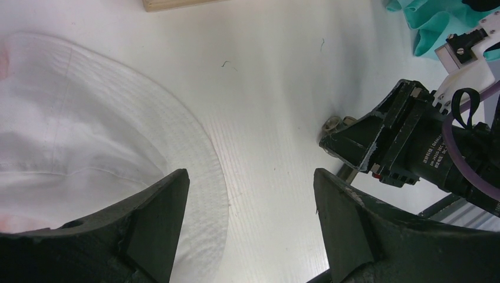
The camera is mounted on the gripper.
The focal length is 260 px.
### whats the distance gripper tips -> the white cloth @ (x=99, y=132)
12.0 cm

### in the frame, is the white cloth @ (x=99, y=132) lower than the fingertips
no

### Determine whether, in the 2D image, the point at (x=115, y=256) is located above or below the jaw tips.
below

